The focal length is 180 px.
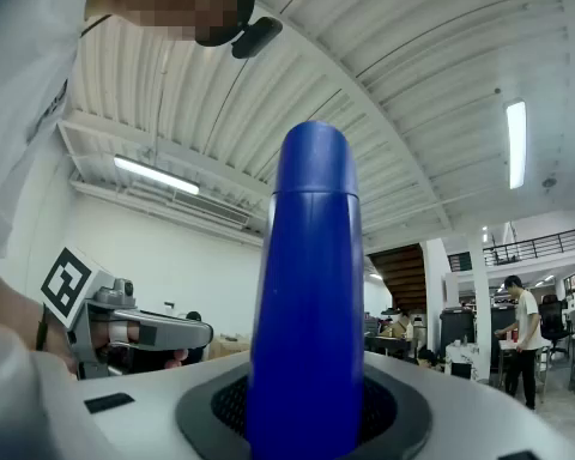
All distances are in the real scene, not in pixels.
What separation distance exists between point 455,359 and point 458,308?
42.07 inches

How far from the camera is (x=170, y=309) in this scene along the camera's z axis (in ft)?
8.981

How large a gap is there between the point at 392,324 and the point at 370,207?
7.253 ft

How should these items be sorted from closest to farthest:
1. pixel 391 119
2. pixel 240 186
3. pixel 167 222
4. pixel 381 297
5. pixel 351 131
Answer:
pixel 391 119, pixel 351 131, pixel 240 186, pixel 167 222, pixel 381 297

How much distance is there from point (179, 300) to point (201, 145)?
8.355 feet

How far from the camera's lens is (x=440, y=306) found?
107.37 inches

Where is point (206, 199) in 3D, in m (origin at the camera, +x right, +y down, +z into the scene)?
(-1.277, -0.499, 2.803)

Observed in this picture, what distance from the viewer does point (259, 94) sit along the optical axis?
1456mm

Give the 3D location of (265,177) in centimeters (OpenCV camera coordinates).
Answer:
(-30.9, -72.0, 250.1)

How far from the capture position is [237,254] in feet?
12.395

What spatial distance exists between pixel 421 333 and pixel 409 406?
407.6 cm

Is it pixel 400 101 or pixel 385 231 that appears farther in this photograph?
pixel 385 231

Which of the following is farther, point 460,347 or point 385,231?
point 385,231

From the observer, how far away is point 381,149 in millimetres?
1749

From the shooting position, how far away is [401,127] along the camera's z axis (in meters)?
1.454

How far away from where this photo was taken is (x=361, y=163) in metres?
2.004

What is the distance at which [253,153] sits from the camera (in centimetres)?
210.9
